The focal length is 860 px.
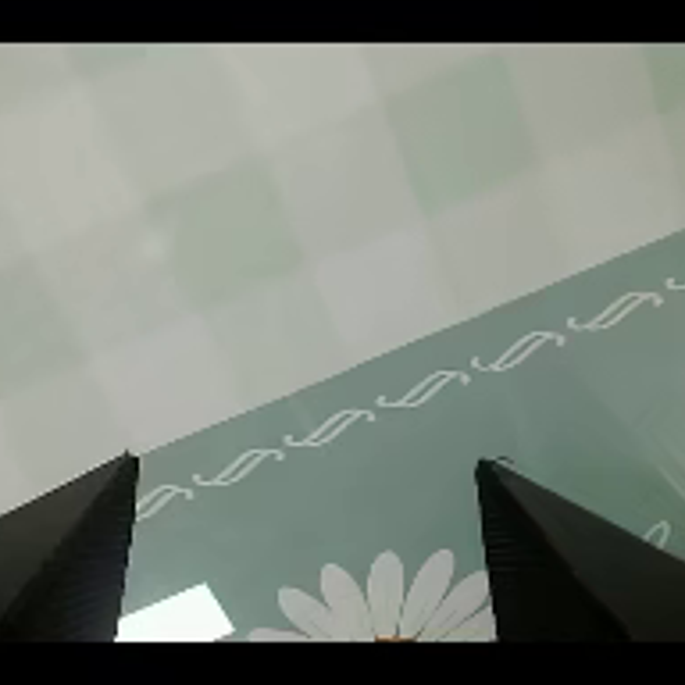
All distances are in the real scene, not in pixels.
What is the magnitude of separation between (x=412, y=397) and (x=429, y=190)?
72mm

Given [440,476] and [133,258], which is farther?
[440,476]

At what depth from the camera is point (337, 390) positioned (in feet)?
0.96

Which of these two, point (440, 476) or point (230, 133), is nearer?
point (230, 133)

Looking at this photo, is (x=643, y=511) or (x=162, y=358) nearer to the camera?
(x=162, y=358)

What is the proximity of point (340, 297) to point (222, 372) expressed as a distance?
0.05 metres

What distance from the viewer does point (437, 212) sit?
10.78 inches

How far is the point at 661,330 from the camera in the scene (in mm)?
300

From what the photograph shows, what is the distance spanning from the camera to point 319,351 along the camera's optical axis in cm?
28.7

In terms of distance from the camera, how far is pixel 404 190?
0.27 meters

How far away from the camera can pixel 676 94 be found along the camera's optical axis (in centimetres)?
26.9

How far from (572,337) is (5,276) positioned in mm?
188

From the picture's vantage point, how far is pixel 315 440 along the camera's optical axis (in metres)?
0.30

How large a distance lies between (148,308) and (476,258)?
0.11m

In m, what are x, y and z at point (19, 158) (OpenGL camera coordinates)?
(-0.096, 0.054, -0.252)

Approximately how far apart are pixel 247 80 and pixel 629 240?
0.440 feet

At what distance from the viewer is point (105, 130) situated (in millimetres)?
252

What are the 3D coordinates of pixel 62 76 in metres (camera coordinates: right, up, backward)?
(-0.080, 0.076, -0.245)

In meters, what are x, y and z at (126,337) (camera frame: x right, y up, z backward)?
(-0.070, 0.002, -0.277)

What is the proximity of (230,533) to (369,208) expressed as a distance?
0.420 feet

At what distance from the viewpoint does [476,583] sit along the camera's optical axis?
33.1cm
